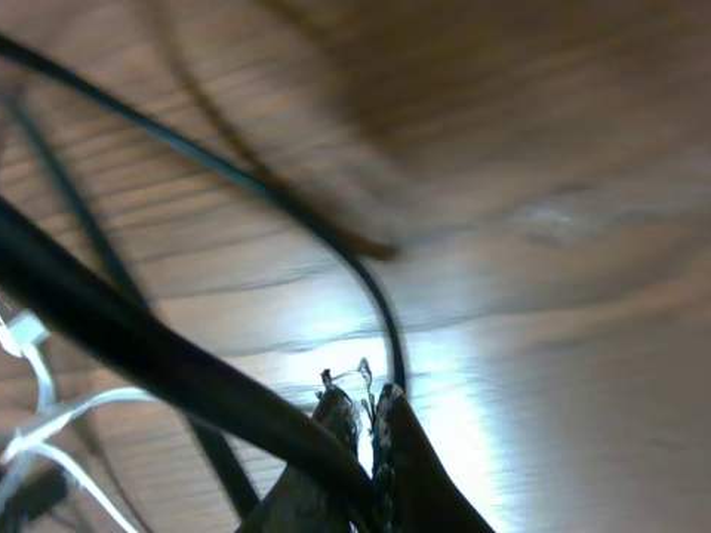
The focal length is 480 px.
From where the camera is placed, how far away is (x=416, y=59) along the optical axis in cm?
13.5

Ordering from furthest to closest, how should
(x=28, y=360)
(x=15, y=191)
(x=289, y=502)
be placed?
1. (x=28, y=360)
2. (x=15, y=191)
3. (x=289, y=502)

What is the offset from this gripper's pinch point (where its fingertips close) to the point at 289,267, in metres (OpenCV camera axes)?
(-0.022, -0.034, 0.065)

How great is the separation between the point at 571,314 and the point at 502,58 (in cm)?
8.2

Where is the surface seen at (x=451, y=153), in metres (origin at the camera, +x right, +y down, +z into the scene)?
(0.028, -0.034, 0.143)

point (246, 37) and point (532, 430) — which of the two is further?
point (532, 430)

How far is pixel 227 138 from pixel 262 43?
0.098ft

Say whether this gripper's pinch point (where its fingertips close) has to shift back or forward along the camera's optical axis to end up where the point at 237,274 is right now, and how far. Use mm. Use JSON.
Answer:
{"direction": "forward", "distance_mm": 68}

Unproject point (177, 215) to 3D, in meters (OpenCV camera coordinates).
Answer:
(-0.059, -0.017, 0.159)

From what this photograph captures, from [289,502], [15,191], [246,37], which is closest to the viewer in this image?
[289,502]

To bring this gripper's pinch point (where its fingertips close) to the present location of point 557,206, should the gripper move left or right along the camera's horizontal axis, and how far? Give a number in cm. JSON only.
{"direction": "right", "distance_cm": 6.1}

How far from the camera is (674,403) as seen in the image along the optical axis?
16.0cm

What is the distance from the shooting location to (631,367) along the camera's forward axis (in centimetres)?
15.8

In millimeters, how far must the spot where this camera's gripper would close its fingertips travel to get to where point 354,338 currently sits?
71

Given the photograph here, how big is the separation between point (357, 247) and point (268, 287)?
0.111 feet

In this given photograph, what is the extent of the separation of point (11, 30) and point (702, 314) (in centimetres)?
23.2

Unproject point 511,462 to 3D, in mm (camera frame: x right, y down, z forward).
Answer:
(57, 72, 175)

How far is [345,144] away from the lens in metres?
0.14

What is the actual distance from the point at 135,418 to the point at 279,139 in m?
0.12

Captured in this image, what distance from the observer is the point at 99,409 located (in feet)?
0.62

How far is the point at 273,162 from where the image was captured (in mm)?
149

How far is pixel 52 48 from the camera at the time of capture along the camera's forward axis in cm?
14.6

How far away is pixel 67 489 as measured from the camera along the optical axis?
0.20 metres

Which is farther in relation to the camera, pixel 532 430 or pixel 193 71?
pixel 532 430

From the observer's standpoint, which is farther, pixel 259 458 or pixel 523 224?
pixel 259 458

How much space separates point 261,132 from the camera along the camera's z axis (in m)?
0.15

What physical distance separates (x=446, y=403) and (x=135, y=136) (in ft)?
0.45
